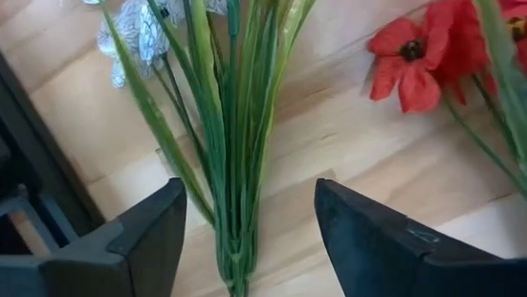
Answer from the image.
What translation of the gripper, in its own frame, lands the fingertips on the pale white-lavender spray @ <221, 134>? Reply in plain English. 1.1 cm left, 1.3 cm up and 2.3 cm forward, relative to the hand.
